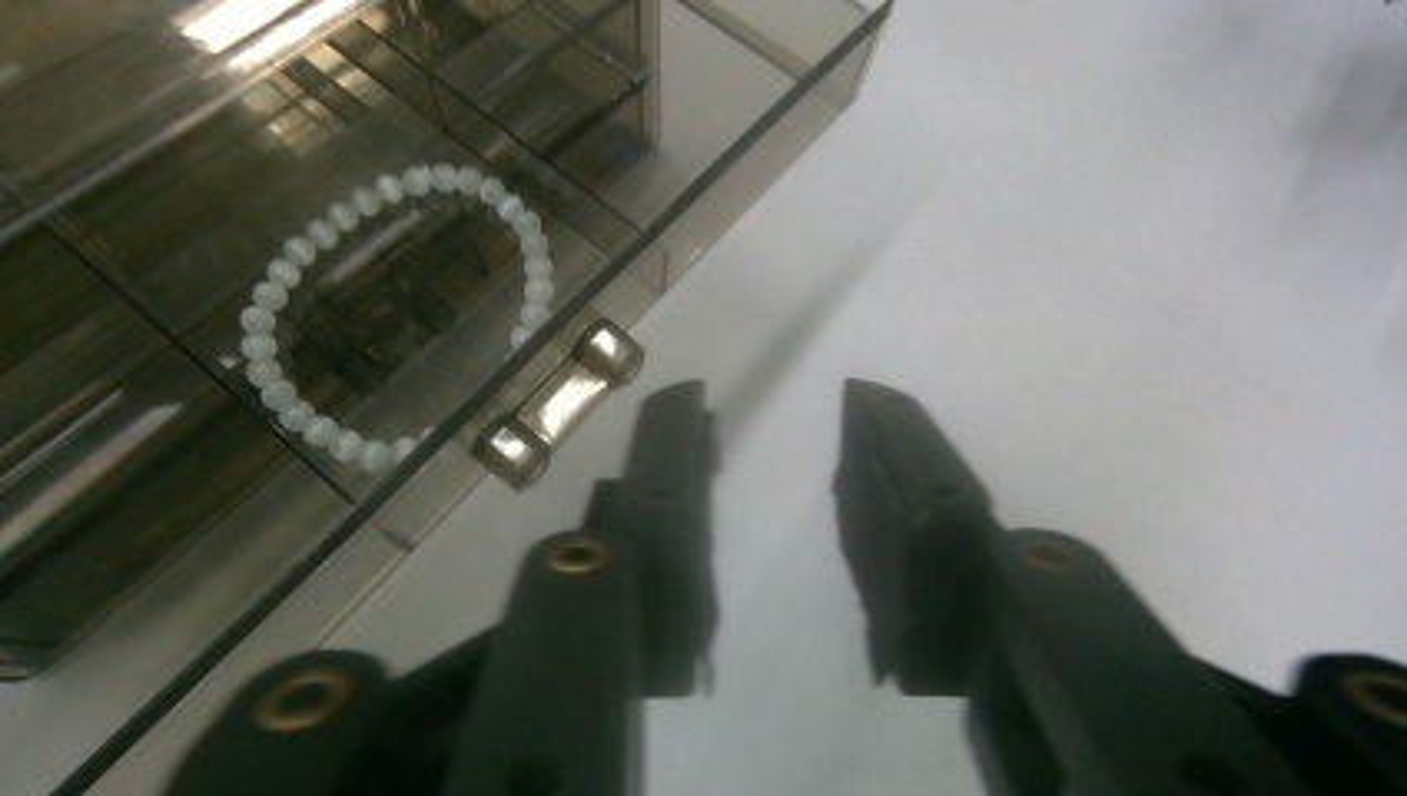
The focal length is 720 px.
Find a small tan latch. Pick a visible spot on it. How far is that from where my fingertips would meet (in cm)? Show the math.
Where the fingertips would meet: pixel (765, 445), depth ≈ 11.4 cm
Small tan latch: pixel (519, 439), depth ≈ 12.3 cm
Forward = object depth − fingertip depth = 12.3 − 11.4 = 0.9 cm
Right of the fingertips ≈ -4.1 cm
Down from the fingertips ≈ 0.0 cm
Straight-line distance = √(forward² + right² + down²) = √(0.9² + (-4.1)² + 0.0²) = 4.2 cm
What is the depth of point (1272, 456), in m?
0.230
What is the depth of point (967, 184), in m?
0.265
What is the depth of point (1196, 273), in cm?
25.7
